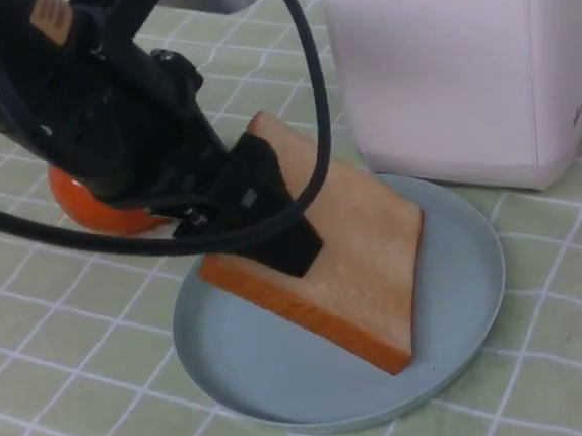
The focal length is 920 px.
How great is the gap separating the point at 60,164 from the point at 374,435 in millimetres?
201

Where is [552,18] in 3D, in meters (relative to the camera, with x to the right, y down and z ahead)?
(0.130, -0.100, 0.460)

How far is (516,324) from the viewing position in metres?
0.481

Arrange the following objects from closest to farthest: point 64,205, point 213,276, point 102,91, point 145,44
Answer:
point 102,91 < point 213,276 < point 64,205 < point 145,44

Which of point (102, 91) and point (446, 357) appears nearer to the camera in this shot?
point (102, 91)

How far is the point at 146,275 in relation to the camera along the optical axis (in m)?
0.594

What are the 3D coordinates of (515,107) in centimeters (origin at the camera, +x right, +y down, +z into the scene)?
(12.0, -5.9, 49.0)

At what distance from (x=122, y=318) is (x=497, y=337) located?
231 millimetres

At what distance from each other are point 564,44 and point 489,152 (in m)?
0.073

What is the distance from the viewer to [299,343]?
0.512m

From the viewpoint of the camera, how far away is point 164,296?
575 mm

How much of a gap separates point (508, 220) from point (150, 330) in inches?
8.78

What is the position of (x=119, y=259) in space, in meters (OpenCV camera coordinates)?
(-0.112, 0.027, 0.615)

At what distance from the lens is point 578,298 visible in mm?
483

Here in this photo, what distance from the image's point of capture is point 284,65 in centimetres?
72.9

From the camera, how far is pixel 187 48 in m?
0.790

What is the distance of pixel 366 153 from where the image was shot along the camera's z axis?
1.847 feet

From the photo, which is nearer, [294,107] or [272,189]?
[272,189]

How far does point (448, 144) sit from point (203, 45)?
320mm

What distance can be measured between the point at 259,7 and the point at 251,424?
43.1 centimetres

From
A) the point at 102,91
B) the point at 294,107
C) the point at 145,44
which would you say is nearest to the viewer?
the point at 102,91

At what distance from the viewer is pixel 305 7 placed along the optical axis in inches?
31.06

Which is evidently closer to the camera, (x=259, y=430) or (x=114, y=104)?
(x=114, y=104)
